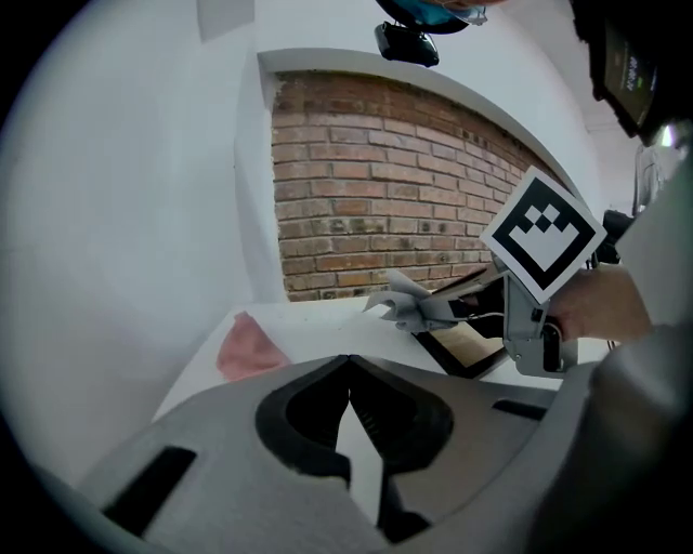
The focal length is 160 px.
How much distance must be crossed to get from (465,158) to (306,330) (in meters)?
0.82

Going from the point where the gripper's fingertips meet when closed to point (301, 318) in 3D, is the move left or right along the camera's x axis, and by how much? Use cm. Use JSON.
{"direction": "left", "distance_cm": 9.0}

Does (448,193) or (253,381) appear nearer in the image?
(253,381)

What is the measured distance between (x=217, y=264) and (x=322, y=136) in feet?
1.51

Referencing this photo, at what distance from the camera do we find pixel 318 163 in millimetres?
429

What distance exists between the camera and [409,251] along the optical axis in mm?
570

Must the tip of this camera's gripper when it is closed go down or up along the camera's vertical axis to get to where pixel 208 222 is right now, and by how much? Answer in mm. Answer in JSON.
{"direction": "up", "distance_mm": 160}

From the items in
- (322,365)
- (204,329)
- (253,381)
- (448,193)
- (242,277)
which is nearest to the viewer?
(253,381)

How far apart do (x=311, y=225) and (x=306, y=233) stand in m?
0.03

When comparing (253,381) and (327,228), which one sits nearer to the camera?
(253,381)

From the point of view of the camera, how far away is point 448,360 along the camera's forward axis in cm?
16.4

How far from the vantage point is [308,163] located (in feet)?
1.39

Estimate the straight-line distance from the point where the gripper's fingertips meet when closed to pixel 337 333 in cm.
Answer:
13.7

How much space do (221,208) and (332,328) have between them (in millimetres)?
304

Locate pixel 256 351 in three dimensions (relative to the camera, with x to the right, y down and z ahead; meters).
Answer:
(-0.105, 0.084, 0.162)

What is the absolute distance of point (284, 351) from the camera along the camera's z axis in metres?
0.20

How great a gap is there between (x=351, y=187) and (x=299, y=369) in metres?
0.51

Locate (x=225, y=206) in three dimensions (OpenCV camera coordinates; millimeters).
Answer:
(-232, -135, 252)

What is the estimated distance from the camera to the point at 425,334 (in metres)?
0.21

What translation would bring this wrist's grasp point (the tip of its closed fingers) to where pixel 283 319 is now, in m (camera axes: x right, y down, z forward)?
(-0.123, 0.022, 0.162)

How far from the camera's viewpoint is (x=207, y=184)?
22.9 centimetres

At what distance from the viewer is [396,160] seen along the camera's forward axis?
0.46 m

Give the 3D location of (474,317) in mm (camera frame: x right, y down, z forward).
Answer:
(126, 40, 137)

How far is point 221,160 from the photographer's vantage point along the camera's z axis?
0.22 m

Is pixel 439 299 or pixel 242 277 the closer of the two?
pixel 439 299

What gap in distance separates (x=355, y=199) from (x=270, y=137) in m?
0.33

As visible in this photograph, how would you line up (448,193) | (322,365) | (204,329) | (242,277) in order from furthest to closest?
1. (448,193)
2. (242,277)
3. (204,329)
4. (322,365)
